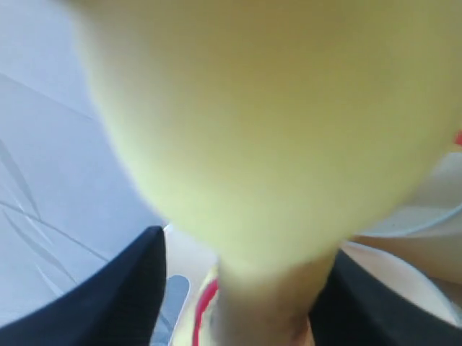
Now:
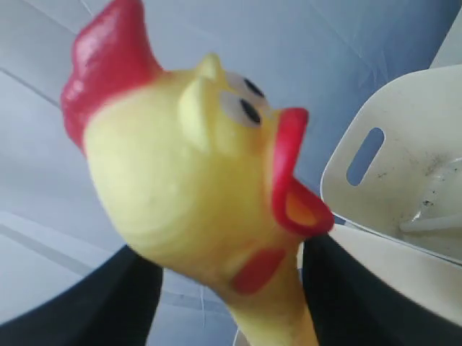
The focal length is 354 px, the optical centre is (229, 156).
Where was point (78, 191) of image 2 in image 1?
out of view
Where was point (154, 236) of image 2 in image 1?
moved
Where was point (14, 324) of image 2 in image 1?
on the gripper
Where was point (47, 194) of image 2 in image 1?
out of view
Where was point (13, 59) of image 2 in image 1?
out of view
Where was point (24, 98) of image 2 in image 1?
out of view
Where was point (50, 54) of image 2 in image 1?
out of view
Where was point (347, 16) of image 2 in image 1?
out of view
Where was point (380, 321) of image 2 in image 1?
on the gripper
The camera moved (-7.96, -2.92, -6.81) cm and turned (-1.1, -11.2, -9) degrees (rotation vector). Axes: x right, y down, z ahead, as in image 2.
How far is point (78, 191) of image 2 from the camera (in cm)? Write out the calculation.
Same point in image 1: out of view, so can't triangulate
Estimated depth ≈ 48.6 cm
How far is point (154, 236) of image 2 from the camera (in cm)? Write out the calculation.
Same point in image 1: it moved, so can't triangulate
Estimated depth ≈ 7.9 cm
